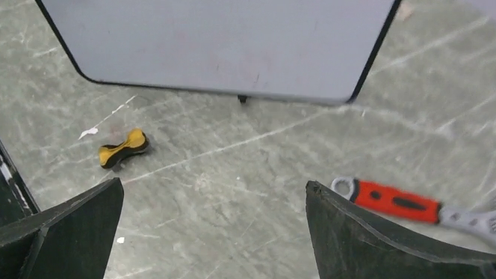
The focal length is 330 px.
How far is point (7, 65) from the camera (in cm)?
56.9
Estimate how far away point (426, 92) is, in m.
0.465
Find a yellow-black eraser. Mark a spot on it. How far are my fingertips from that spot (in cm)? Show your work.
Where the fingertips would meet: pixel (212, 188), depth ≈ 14.9 cm
Yellow-black eraser: pixel (122, 148), depth ≈ 45.9 cm
Forward = object depth - fingertip depth = 45.9 - 14.9 = 31.0 cm
Right of the fingertips ≈ -13.9 cm
Down from the fingertips ≈ -1.8 cm
Total distance = √(forward² + right² + down²) = √(31.0² + (-13.9)² + (-1.8)²) = 34.0 cm
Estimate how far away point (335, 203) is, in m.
0.112
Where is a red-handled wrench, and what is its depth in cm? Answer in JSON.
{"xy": [399, 200], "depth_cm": 40.4}
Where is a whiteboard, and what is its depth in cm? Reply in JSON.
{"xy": [231, 22], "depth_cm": 27.4}
